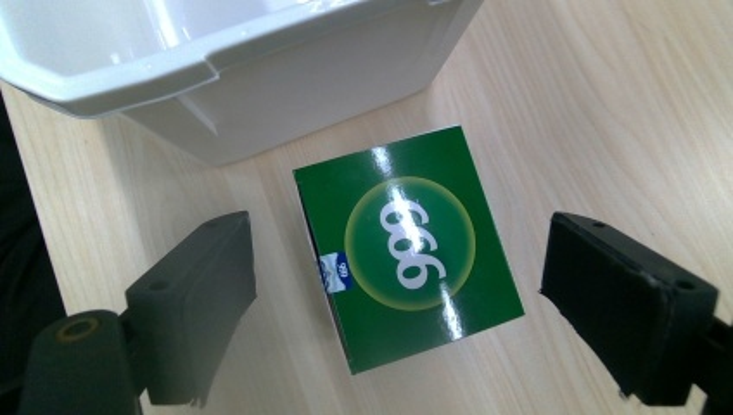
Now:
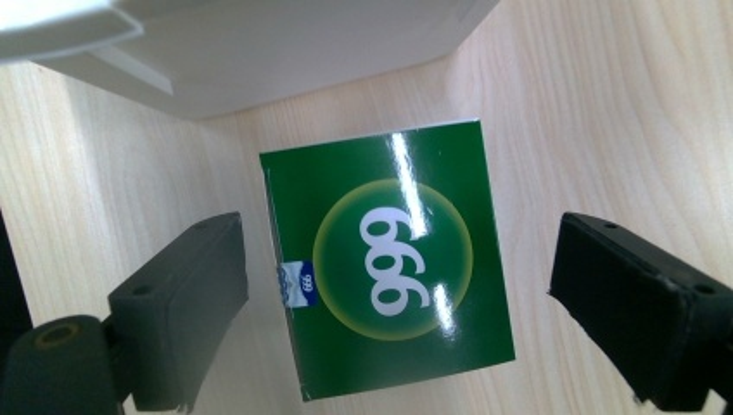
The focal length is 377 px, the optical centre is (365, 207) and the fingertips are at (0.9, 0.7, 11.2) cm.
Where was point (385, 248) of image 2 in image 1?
[403, 233]
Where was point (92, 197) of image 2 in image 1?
[133, 245]
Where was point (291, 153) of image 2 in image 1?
[317, 166]
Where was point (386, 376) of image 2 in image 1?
[415, 343]
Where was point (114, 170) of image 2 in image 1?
[152, 218]
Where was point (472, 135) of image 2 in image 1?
[457, 138]
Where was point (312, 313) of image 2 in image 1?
[349, 296]
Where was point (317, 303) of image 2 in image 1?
[353, 286]
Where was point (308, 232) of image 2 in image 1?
[338, 228]
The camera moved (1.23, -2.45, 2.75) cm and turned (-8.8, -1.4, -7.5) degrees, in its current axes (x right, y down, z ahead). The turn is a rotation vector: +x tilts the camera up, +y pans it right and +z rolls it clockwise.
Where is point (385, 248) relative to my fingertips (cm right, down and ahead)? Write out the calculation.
In image 1: (403, 233)
Lens distortion: small
Without the rotation = (403, 233) rotated by (8.8, 1.4, 7.5) degrees = (412, 181)
Disparity in y = 181 - 248 = -67 px
Pixels from centre = 181 - 207 = -26 px
Depth = (focal length × move down - pixels from centre × move ahead) / disparity = (377 × (-2.45) - (-26) × 2.75) / (-67) = (-923.65 - (-71.5)) / (-67) = -852.15 / (-67) = 12.7 cm
Right of the camera = (x - centre x) × depth / focal length = (385 - 365) × 12.7 / 377 = 0.7 cm
Down from the camera = (y - centre y) × depth / focal length = (248 - 207) × 12.7 / 377 = 1.4 cm
Offset = (right, down, depth) - fingertips = (0.7, 1.4, 12.7) - (0.9, 0.7, 11.2) = (-0.2, 0.7, 1.5) cm
Would the fingertips close on that exact spot? maybe
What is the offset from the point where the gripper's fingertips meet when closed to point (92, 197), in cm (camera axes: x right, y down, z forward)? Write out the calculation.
In image 1: (133, 245)
Lens distortion: small
Without the rotation = (133, 245) rotated by (8.8, 1.4, 7.5) degrees = (146, 157)
Disparity in x = 146 - 92 = 54 px
Pixels from centre = 146 - 365 = -219 px
Depth = (focal length × move right - pixels from centre × move ahead) / disparity = (377 × 1.23 - (-219) × 2.75) / 54 = (463.71 - (-602.25)) / 54 = 1065.96 / 54 = 19.7 cm
Right of the camera ≈ -14.4 cm
Down from the camera ≈ -0.5 cm
Offset = (right, down, depth) - fingertips = (-14.4, -0.5, 19.7) - (0.9, 0.7, 11.2) = (-15.3, -1.2, 8.5) cm
Would the fingertips close on that exact spot? no
